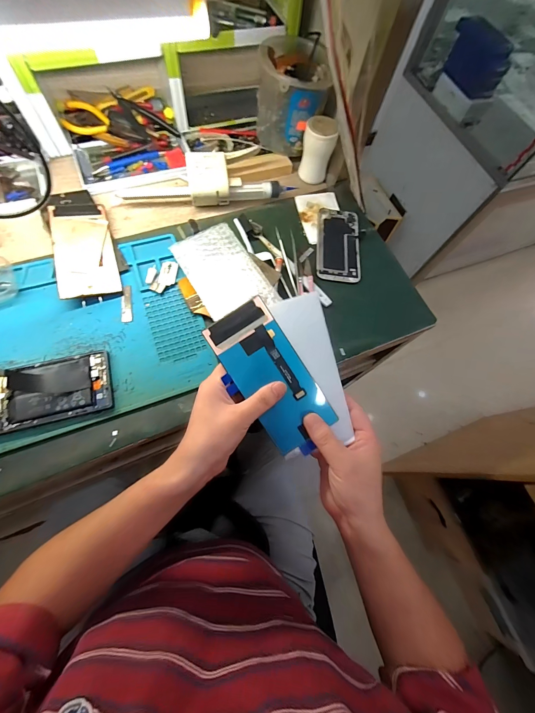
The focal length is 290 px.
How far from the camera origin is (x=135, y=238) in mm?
442

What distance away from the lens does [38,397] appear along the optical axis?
332mm

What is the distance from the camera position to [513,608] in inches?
30.03

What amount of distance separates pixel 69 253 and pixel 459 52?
3.733 feet

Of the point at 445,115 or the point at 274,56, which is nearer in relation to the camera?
the point at 274,56

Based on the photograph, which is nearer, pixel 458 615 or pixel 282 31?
pixel 282 31

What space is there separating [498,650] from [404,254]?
138.7cm

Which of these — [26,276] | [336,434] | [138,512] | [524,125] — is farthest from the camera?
[524,125]

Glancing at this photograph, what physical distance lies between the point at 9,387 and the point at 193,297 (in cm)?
23.7

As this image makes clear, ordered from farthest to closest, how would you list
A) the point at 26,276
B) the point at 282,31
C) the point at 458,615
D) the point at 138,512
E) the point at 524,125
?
the point at 458,615
the point at 524,125
the point at 282,31
the point at 26,276
the point at 138,512

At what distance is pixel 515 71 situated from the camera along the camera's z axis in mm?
952

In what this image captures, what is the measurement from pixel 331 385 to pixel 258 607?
0.907 feet

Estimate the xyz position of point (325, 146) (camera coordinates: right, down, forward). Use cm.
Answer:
(9.5, -34.1, 46.8)

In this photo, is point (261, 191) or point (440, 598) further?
point (440, 598)

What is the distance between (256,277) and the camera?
1.297 ft

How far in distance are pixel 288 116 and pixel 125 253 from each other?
337mm

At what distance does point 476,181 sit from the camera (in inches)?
34.11

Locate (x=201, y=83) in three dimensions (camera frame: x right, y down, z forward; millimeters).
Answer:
(-110, -456, 482)

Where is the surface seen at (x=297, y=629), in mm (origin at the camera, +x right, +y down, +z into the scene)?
(31, 276, 291)

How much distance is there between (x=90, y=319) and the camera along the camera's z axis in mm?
383

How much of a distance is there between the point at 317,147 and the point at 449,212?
742 millimetres

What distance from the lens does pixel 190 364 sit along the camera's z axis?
373mm

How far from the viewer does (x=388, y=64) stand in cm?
36.2
